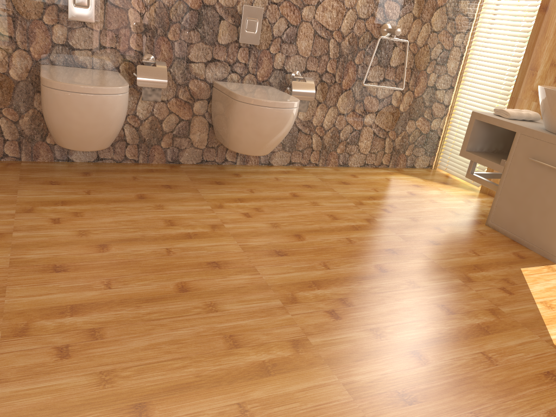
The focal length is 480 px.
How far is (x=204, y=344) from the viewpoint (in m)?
1.38

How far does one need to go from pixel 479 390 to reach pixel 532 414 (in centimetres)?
14

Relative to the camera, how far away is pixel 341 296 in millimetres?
1740

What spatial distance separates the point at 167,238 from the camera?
1963 millimetres

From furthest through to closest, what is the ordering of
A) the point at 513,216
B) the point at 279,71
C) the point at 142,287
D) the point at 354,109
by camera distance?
1. the point at 354,109
2. the point at 279,71
3. the point at 513,216
4. the point at 142,287

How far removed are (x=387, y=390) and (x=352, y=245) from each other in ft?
3.02

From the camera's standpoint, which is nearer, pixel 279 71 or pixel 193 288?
pixel 193 288

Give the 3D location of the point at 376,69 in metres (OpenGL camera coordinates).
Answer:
(0.64, 0.91, -3.15)

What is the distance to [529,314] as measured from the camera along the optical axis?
1.83 meters

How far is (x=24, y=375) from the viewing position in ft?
3.84

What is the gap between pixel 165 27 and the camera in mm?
2528

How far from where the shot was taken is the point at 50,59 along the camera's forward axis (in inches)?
93.3

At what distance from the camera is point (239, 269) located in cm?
181

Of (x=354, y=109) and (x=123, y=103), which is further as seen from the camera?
(x=354, y=109)

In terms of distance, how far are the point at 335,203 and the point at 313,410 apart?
1559 mm

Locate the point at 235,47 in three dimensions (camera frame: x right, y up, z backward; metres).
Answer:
(-0.24, 0.91, -2.72)

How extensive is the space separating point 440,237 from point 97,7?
2.05 m

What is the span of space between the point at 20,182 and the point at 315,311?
5.11ft

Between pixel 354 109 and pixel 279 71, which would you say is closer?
pixel 279 71

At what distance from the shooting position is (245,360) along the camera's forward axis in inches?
52.8

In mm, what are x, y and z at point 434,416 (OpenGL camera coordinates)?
(405, -541, -1250)

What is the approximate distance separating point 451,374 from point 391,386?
21 centimetres

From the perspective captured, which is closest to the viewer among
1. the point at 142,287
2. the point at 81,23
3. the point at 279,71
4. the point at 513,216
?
the point at 142,287
